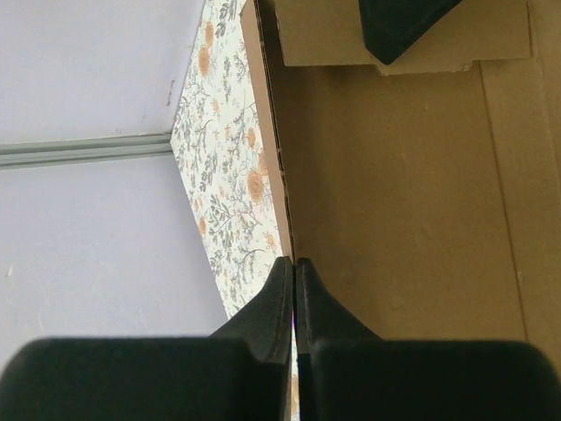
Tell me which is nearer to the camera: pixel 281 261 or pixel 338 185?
pixel 281 261

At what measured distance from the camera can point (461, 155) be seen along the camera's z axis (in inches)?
7.10

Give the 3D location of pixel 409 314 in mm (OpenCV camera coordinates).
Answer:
(58, 47, 172)

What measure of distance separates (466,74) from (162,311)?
22.94 inches

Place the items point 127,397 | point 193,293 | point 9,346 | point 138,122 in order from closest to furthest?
point 127,397 < point 9,346 < point 193,293 < point 138,122

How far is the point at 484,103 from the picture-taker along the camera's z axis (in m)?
0.186

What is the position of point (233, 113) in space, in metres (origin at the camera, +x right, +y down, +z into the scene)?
(-0.056, -0.118, 0.484)

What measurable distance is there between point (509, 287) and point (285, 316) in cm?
15.1

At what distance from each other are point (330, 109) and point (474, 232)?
0.301 feet

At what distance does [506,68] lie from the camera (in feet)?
0.586

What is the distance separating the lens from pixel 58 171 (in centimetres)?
68.7

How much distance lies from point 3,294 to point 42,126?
26.4 cm

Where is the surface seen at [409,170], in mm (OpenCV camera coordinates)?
(58, -18, 173)

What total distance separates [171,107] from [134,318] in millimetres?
360

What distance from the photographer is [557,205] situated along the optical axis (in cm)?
17.5

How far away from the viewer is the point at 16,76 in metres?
0.545

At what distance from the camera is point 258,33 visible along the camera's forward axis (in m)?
0.142

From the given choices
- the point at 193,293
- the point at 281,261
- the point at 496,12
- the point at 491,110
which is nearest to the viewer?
the point at 281,261

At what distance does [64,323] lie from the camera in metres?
0.584

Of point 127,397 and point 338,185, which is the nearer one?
point 127,397

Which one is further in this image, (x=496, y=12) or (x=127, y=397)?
(x=496, y=12)

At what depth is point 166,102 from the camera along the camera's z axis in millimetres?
696

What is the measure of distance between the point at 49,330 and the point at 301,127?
1.866ft
